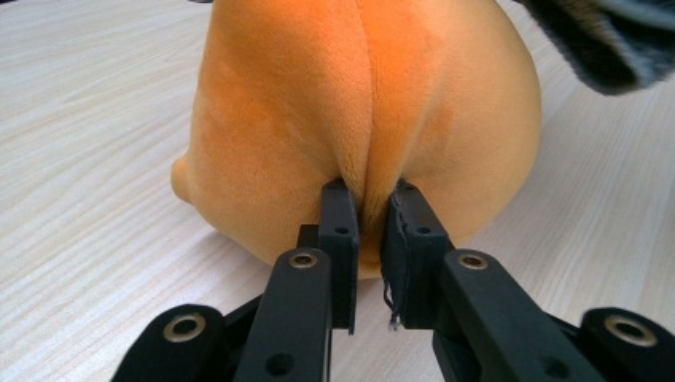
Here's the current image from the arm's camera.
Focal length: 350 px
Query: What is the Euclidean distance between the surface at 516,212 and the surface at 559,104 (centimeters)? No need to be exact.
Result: The direct distance between the surface at 516,212 and the surface at 559,104 works out to 13 centimeters.
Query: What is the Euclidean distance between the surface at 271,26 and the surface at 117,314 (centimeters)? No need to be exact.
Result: The direct distance between the surface at 271,26 and the surface at 117,314 works out to 13 centimeters.
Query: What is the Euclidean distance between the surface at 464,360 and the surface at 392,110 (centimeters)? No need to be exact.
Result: The direct distance between the surface at 464,360 and the surface at 392,110 works out to 6 centimeters.
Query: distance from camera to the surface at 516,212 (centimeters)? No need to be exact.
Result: The surface at 516,212 appears at a camera distance of 19 centimeters.
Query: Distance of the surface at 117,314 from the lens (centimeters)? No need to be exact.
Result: From the lens, the surface at 117,314 is about 14 centimeters away.
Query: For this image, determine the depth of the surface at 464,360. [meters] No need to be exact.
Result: The distance from the camera to the surface at 464,360 is 0.07 meters.
